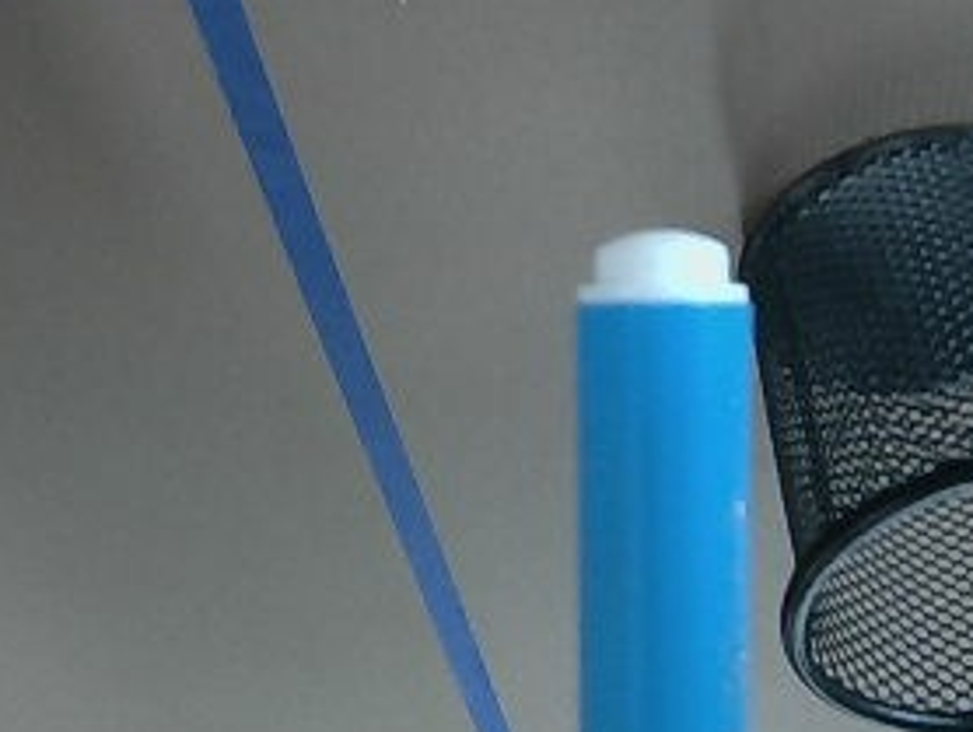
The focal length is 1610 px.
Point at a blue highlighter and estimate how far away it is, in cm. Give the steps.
Pixel: (663, 712)
Edges: (579, 716), (747, 716)
Span in pixels = 747 - 579 = 168 px
Physical span ≈ 1.3 cm
Depth = focal length × physical span / span in pixels = 1610 × 1.3 / 168 = 12.5 cm
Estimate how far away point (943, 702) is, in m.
0.340
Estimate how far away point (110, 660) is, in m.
0.474
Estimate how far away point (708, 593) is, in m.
0.120
